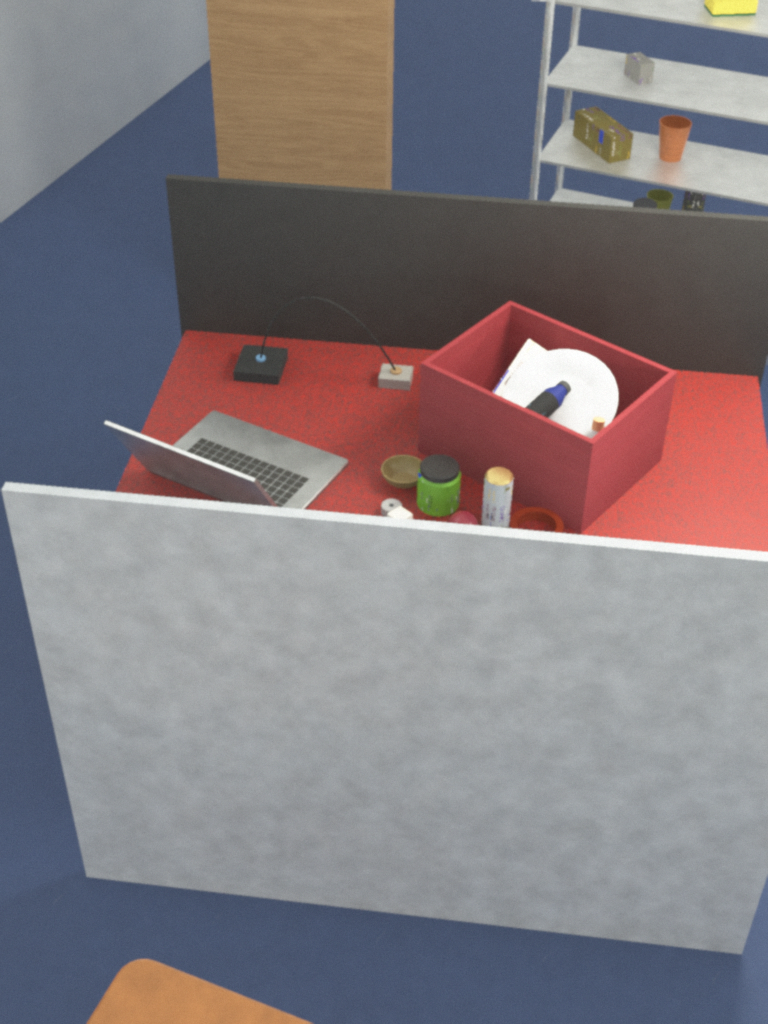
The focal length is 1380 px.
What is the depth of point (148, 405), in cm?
406.4
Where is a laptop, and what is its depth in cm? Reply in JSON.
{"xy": [242, 451], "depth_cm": 282.5}
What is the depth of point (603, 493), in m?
2.663
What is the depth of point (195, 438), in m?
2.856
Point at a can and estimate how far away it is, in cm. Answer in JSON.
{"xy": [497, 497], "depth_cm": 258.5}
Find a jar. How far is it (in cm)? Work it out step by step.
Position in the image: (438, 485)
Edges: (418, 484), (459, 486)
Apparent size = √((459 − 418)² + (486 − 484)²) = 41 px
Physical size ≈ 7.9 cm
Distance from the camera = focal length × physical size / apparent size = 1380 × 7.9 / 41 = 265.9 cm
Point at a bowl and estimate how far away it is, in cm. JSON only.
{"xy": [401, 471], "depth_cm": 279.2}
